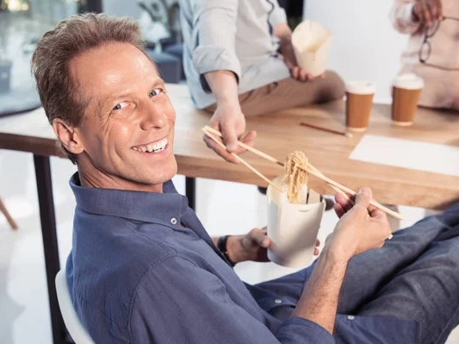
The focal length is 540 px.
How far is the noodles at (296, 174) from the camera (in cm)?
126.8
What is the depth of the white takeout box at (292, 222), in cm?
129.6
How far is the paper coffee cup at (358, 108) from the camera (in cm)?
170.2
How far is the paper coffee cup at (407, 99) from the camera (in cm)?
173.6
